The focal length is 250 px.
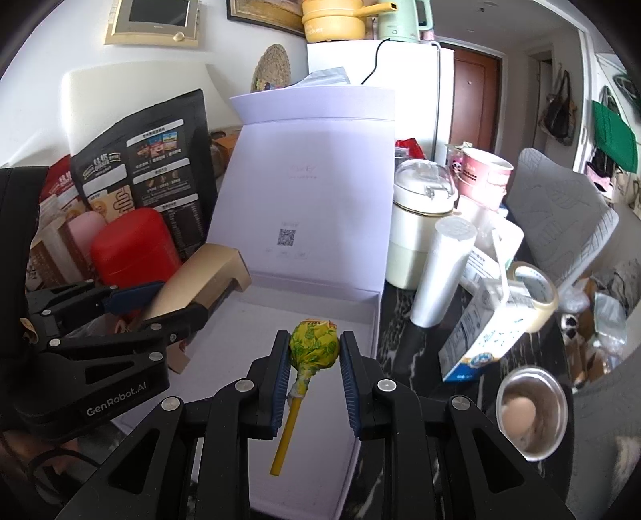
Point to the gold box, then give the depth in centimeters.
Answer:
[205, 279], 16.6 centimeters

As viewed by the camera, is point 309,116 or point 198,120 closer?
point 198,120

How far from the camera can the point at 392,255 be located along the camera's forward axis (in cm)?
29.5

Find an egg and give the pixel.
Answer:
[529,411]

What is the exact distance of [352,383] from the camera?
0.079 meters

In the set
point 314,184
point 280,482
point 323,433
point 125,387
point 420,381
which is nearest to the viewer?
point 125,387

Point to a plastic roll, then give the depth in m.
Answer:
(440, 272), 0.226 m

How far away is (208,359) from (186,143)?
0.869ft

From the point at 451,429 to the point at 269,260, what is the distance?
9.72 inches

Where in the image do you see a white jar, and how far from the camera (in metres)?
[420,224], 0.251 metres

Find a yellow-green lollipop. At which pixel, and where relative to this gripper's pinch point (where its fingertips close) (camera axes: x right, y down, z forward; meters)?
(314, 349), offset (-0.002, -0.003, -0.024)

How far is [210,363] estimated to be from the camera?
25.1 centimetres

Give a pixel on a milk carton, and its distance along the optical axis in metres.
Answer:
(484, 331), 0.161 metres

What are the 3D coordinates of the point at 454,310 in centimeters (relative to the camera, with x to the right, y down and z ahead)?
(18.8, 5.0, 29.3)

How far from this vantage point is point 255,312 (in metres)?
0.305

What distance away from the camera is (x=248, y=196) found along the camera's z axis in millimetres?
293

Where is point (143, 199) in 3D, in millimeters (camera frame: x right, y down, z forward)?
(-228, -98, 258)

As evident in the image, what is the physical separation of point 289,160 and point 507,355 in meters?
0.375

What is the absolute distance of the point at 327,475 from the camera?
0.160 metres

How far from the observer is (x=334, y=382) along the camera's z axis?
233mm

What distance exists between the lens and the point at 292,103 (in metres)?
0.273

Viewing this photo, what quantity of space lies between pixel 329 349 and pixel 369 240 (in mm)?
170

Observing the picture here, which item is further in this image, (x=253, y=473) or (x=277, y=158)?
(x=277, y=158)
